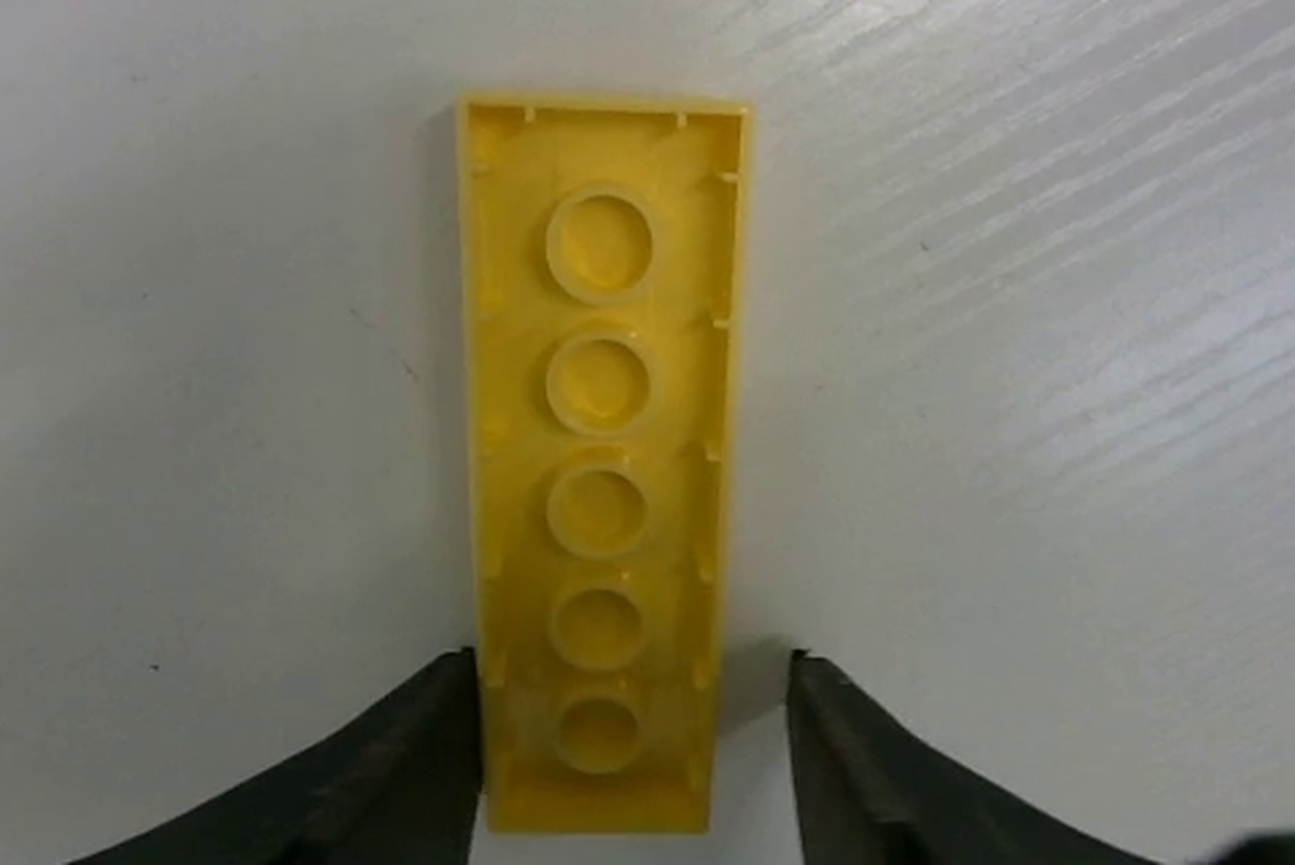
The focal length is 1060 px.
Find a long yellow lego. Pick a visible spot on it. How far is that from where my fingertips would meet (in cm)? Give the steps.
Where the fingertips would meet: pixel (632, 679), depth ≈ 14.9 cm
Long yellow lego: pixel (601, 203), depth ≈ 11.9 cm
Forward = object depth - fingertip depth = 11.9 - 14.9 = -3.0 cm
Right of the fingertips ≈ -0.2 cm
Down from the fingertips ≈ -5.7 cm
Straight-line distance = √(forward² + right² + down²) = √((-3.0)² + (-0.2)² + (-5.7)²) = 6.4 cm
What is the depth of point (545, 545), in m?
0.133
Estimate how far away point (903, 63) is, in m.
0.121
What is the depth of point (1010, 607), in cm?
15.0
